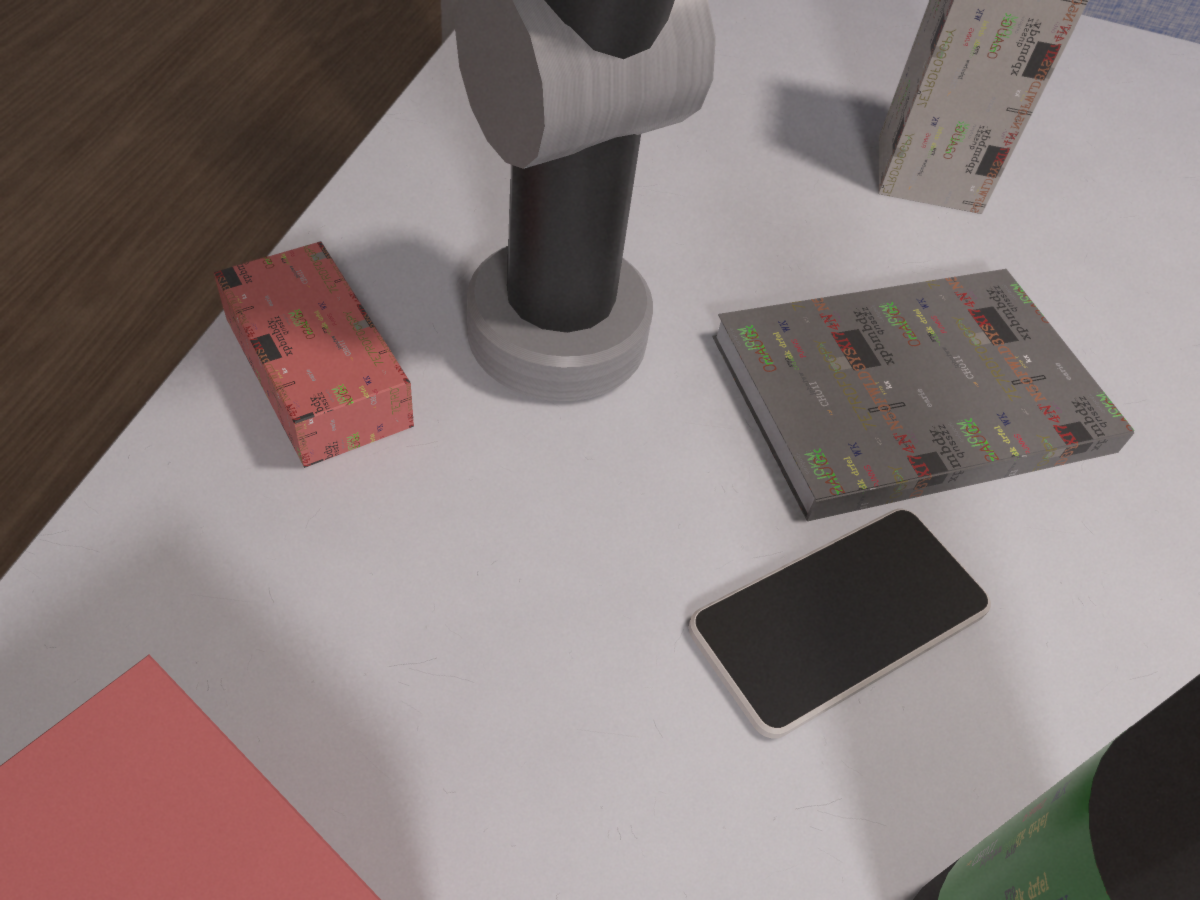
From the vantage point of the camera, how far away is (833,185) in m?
0.69

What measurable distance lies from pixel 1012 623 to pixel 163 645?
1.294 feet

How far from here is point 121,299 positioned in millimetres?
1799

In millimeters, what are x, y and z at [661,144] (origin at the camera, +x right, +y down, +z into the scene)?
(43, -214, 699)

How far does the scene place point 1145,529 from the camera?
20.87 inches

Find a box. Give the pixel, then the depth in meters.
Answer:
(315, 352), 0.501 meters

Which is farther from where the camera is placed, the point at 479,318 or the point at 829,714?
the point at 479,318

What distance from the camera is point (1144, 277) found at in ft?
2.17

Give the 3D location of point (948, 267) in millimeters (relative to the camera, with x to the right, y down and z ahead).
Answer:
(226, -118, 647)

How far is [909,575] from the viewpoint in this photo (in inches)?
19.19

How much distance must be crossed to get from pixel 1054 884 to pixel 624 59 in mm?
327

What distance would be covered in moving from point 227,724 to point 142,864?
0.12 m

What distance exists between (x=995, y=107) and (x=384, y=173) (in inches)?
15.34

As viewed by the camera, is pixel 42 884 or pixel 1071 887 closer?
pixel 1071 887

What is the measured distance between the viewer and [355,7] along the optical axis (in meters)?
2.48

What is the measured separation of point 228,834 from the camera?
306 millimetres

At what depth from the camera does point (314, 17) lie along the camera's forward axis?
243.0 cm

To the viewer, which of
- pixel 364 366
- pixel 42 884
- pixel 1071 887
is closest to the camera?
pixel 1071 887
